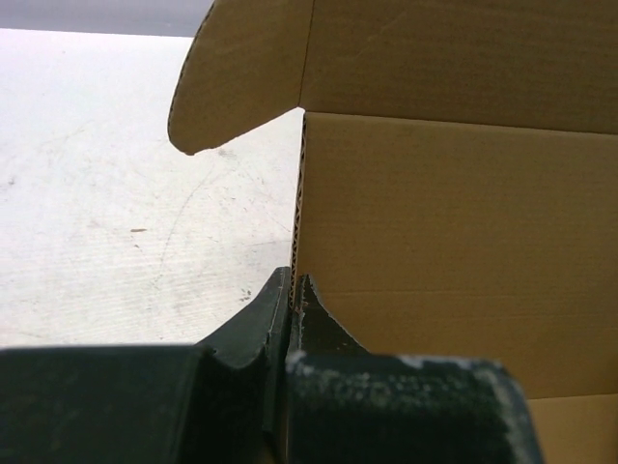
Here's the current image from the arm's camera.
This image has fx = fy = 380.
Question: Depth ordering question: the spot at column 83, row 333 in front of the spot at column 491, row 349 relative to the camera? (yes/no)
Answer: no

Question: Is the spot at column 222, row 70 further back in the scene than the spot at column 538, row 177? (yes/no)
Answer: no

Question: Tell me the distance from the viewpoint to the spot at column 97, row 23. (Unit: inches) Leave out the unit.
Answer: 21.0

Question: is the spot at column 264, row 224 nearer to camera compared to the spot at column 217, row 139
(yes/no)
Answer: no

Question: I'd like to know the distance between the spot at column 538, row 177 and the spot at column 222, row 70. (Unit: inches) Leave out the unit.
Answer: 5.2

